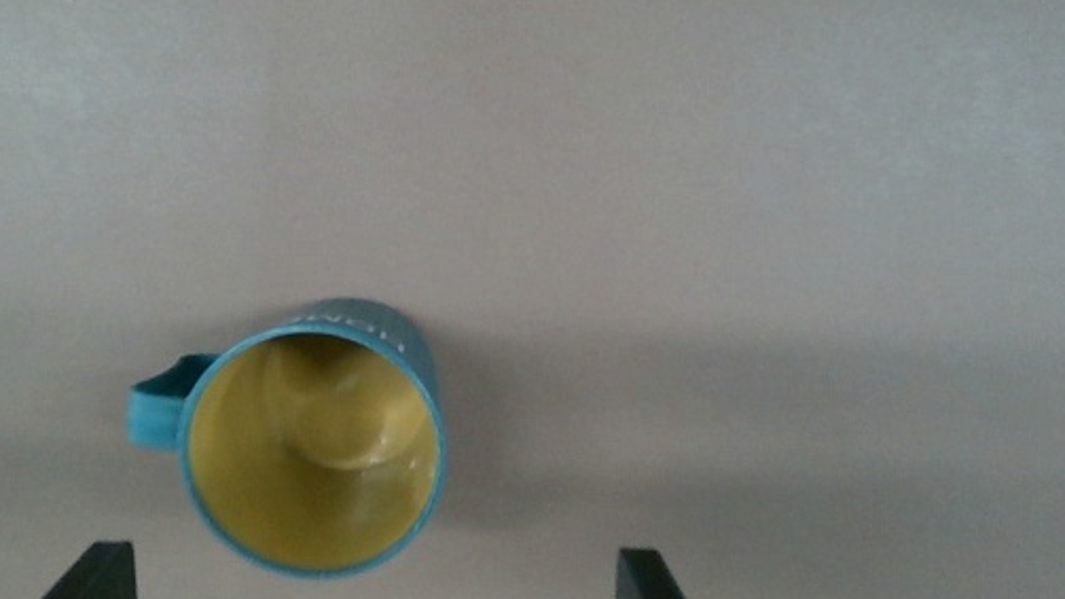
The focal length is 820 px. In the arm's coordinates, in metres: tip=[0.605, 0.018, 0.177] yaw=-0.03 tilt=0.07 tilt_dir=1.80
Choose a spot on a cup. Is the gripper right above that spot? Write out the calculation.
Cup: at (308, 434)
Spot straight below the gripper: (415, 386)
Gap right in the image: about -0.045 m
Gap up in the image: about -0.021 m
Image right, in the arm's axes = (cos(yaw), sin(yaw)) = (cos(-0.03), sin(-0.03)) = (1.000, -0.030)
Image up, in the arm's axes = (-sin(yaw), cos(yaw)) = (0.030, 1.000)
Move = gap right * image right + gap up * image up = -0.045 * (1.000, -0.030) + (-0.021) * (0.030, 1.000) = (-0.046, -0.020) m
Target = tip + move = (0.605, 0.018) + (-0.046, -0.020) = (0.559, -0.002) m
Length of the move = sqrt((-0.046)^2 + (-0.020)^2) = 0.050 m
Lined up (within 0.02 m)? 0.050 >= 0.02, so no
